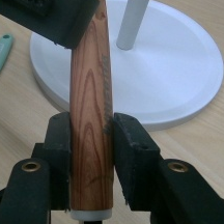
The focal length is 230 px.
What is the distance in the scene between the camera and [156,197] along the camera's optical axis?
7.5cm

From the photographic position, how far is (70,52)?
23.8 centimetres

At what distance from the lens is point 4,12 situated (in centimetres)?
8.7

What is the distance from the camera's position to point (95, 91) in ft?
0.287

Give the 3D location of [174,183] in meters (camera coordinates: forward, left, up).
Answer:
(0.064, -0.016, -0.019)

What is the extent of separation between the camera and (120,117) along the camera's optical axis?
9.2cm

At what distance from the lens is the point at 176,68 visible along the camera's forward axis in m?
0.249

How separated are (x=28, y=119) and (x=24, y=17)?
0.122m

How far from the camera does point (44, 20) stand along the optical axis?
7.6 centimetres

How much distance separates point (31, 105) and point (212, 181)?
166mm

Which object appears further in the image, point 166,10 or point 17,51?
point 166,10

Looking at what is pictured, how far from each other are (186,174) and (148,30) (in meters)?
0.241

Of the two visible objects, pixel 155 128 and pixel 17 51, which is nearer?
pixel 155 128

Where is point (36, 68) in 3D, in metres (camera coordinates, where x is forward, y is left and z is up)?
(0.214, 0.074, 0.043)

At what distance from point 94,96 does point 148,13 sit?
0.250 meters

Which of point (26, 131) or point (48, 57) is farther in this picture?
point (48, 57)

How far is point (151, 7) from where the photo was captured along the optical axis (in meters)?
0.309
